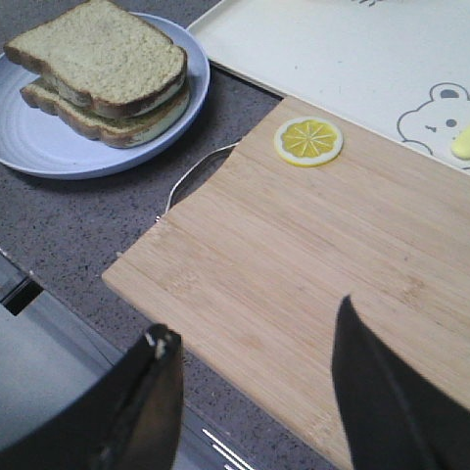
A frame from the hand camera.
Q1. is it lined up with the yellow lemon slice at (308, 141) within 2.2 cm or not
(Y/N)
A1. N

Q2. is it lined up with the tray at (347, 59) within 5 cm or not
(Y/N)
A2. N

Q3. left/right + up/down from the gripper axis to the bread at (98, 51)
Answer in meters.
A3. Go 0.138 m left and 0.063 m up.

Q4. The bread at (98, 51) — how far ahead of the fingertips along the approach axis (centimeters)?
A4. 36.7 cm in the pointing direction.

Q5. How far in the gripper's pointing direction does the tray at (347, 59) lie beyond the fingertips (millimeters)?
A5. Roughly 429 mm ahead of the tips.

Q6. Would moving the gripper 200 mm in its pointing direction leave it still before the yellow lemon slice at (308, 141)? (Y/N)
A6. Y

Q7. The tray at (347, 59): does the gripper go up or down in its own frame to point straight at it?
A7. Move the gripper up.

